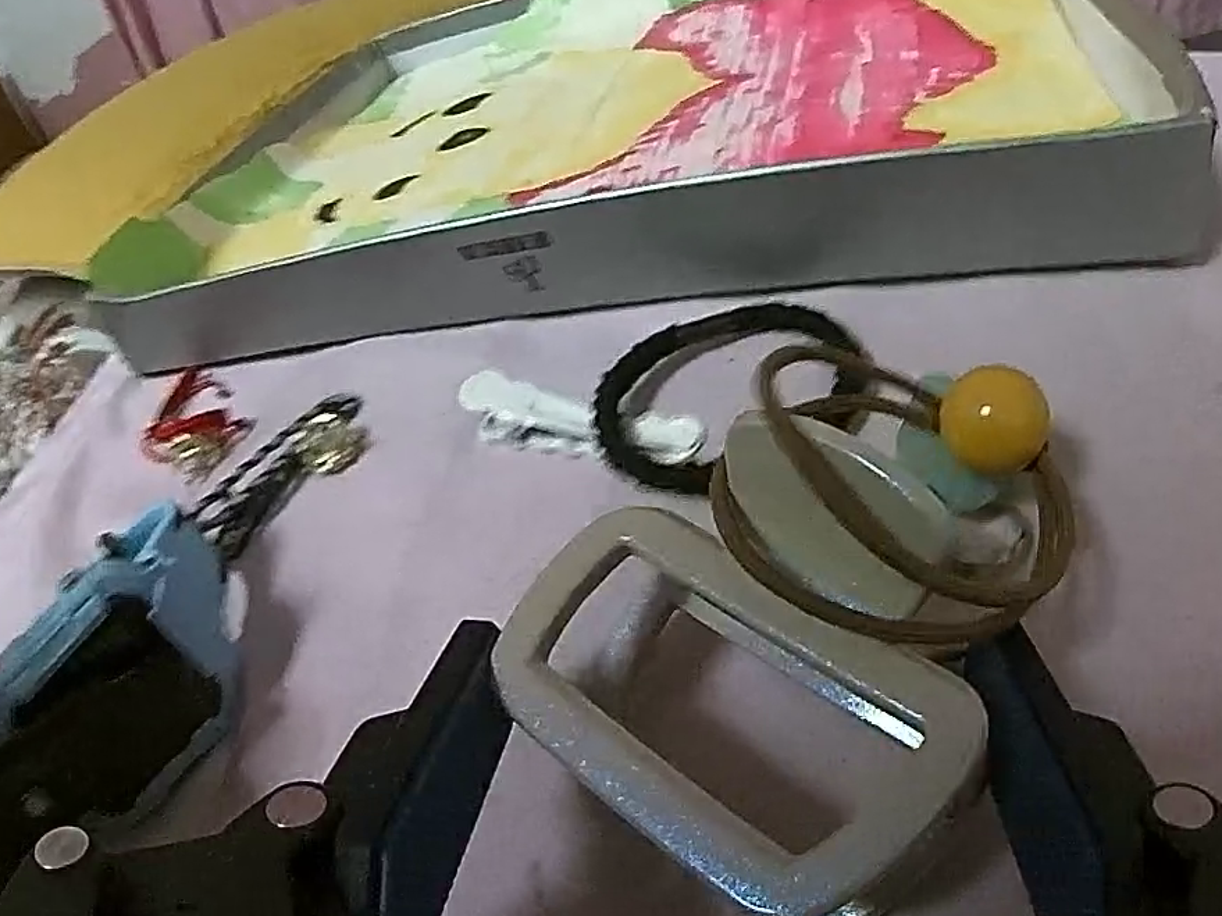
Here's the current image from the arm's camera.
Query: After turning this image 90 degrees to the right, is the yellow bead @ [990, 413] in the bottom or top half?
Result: bottom
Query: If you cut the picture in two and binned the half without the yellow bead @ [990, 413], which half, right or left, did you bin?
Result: left
